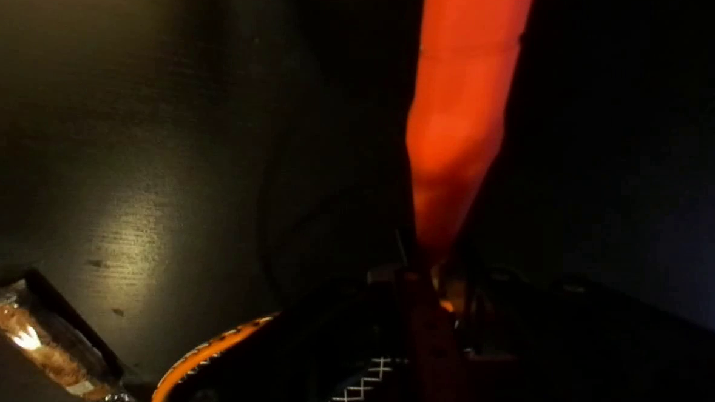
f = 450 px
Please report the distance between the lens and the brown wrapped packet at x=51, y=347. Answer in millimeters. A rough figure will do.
Roughly 334 millimeters from the viewpoint.
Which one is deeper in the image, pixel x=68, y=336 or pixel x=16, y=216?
pixel x=68, y=336
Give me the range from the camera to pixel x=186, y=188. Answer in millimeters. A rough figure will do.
The camera is 296 millimeters from pixel x=186, y=188.
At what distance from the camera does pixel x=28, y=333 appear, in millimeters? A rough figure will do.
Its depth is about 323 millimeters.
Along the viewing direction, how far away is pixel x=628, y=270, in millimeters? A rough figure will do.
Close to 363 millimeters.
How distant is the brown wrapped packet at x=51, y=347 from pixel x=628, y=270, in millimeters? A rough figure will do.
It comes to 455 millimeters.
